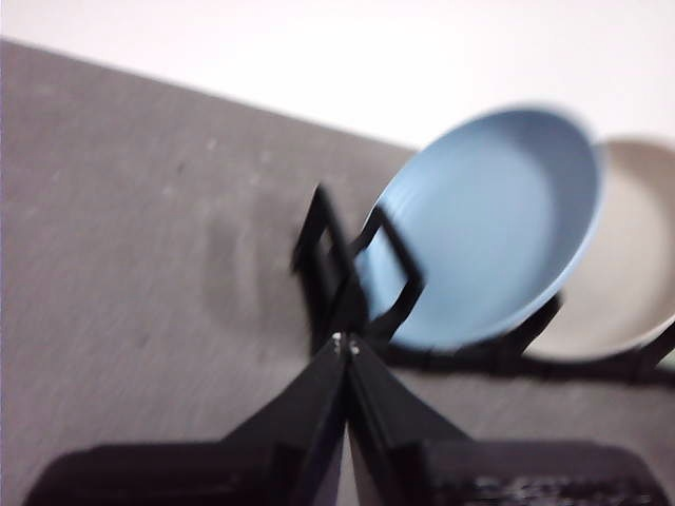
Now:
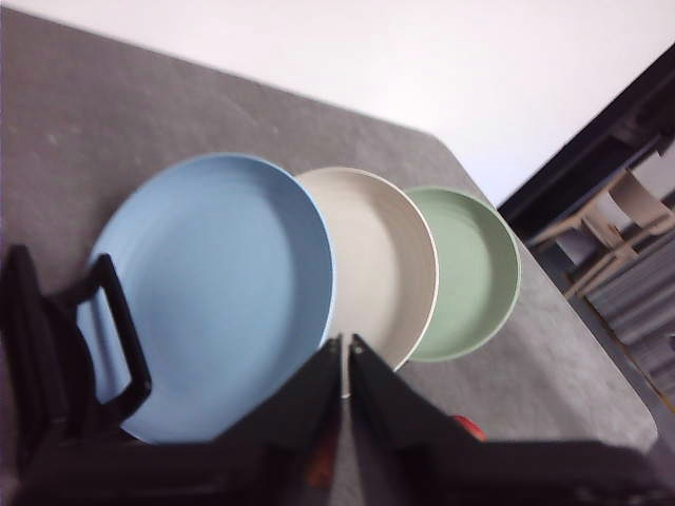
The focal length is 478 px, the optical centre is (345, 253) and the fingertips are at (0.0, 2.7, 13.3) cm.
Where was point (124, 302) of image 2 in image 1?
[400, 231]
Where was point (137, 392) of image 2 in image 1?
[415, 288]
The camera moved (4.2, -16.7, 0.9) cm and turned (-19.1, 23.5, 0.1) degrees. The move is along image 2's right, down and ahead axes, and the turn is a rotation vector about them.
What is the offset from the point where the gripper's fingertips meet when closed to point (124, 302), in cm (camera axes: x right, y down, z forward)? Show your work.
Same point in image 1: (400, 231)
Lens distortion: small
Corrected for the turn = (400, 231) rotated by (19.1, -23.5, -0.1) degrees = (194, 56)
Parallax in y = 56 - 302 = -246 px
Pixels from centre = 56 - 253 = -197 px
Depth = (focal length * move down - pixels from centre * move ahead) / parallax = (478 * (-16.7) - (-197) * 0.9) / (-246) = (-7982.6 - (-177.3)) / (-246) = -7805.3 / (-246) = 31.7 cm
Right of the camera ≈ -14.5 cm
Down from the camera ≈ 3.2 cm
From the fingertips = (right, down, depth) - fingertips = (-14.5, 3.2, 31.7) - (0.0, 2.7, 13.3) = (-14.5, 0.5, 18.4) cm
Would the fingertips close on that exact spot? no
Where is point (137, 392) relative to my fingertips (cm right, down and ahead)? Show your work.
Same point in image 1: (415, 288)
Lens distortion: small
Corrected for the turn = (415, 288) rotated by (19.1, -23.5, -0.1) degrees = (212, 122)
Parallax in y = 122 - 392 = -270 px
Pixels from centre = 122 - 253 = -131 px
Depth = (focal length * move down - pixels from centre * move ahead) / parallax = (478 * (-16.7) - (-131) * 0.9) / (-270) = (-7982.6 - (-117.9)) / (-270) = -7864.7 / (-270) = 29.1 cm
Right of the camera = (x - centre x) * depth / focal length = (137 - 345) * 29.1 / 478 = -12.7 cm
Down from the camera = (y - centre y) * depth / focal length = (392 - 253) * 29.1 / 478 = 8.5 cm
From the fingertips = (right, down, depth) - fingertips = (-12.7, 8.5, 29.1) - (0.0, 2.7, 13.3) = (-12.7, 5.8, 15.8) cm
Would the fingertips close on that exact spot? no
